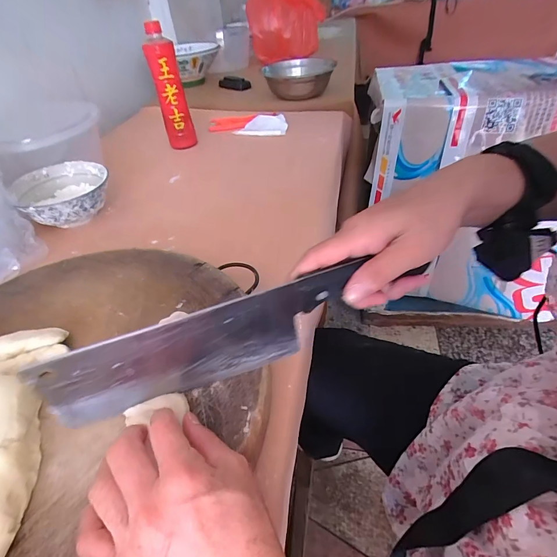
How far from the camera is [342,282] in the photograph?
0.244m

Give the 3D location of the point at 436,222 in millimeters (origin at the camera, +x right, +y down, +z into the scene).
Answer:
(105, -37, 228)

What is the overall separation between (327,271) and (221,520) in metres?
0.161

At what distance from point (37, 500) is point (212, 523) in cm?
13.6

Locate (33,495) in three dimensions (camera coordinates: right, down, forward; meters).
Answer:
(-0.164, 0.145, 0.229)

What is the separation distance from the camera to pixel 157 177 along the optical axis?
0.819 metres

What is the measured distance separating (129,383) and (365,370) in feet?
1.050

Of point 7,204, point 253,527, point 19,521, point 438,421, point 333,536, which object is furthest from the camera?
point 333,536

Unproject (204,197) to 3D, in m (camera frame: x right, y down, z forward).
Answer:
(-0.192, -0.208, 0.887)

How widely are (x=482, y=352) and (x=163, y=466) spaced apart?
119.9 centimetres

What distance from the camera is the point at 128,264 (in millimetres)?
412

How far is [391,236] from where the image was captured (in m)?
0.230

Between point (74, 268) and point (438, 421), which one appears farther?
point (74, 268)

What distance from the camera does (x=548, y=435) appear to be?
0.250 metres

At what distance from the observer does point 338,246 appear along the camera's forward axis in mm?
241

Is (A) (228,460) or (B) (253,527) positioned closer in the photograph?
(B) (253,527)

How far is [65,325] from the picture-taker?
1.125 ft

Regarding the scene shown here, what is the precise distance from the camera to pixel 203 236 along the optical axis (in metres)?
0.964

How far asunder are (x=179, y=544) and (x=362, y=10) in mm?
2665

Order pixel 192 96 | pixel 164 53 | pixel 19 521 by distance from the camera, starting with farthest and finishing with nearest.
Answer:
1. pixel 192 96
2. pixel 164 53
3. pixel 19 521

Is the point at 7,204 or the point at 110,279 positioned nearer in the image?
the point at 110,279

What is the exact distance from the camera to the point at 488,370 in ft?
1.397

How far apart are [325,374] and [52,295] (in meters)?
0.349
